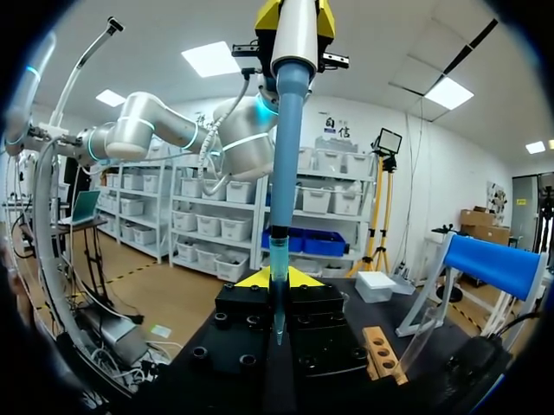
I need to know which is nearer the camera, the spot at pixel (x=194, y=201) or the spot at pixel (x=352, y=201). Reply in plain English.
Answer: The spot at pixel (x=352, y=201), I think.
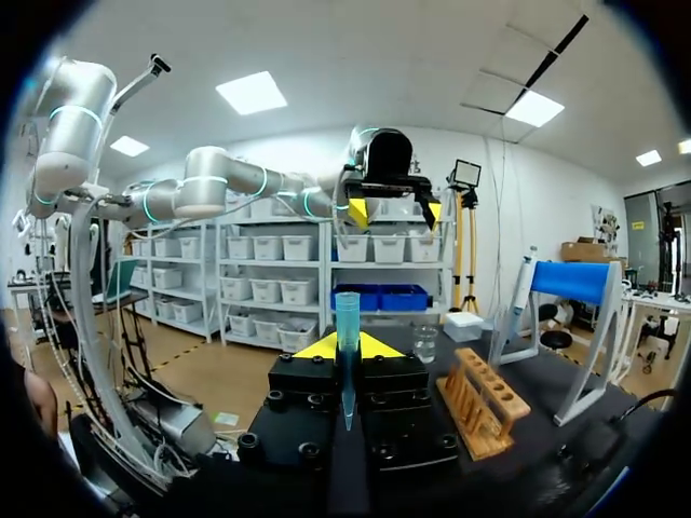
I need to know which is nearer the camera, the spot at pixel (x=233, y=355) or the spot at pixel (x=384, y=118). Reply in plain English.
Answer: The spot at pixel (x=233, y=355), I think.
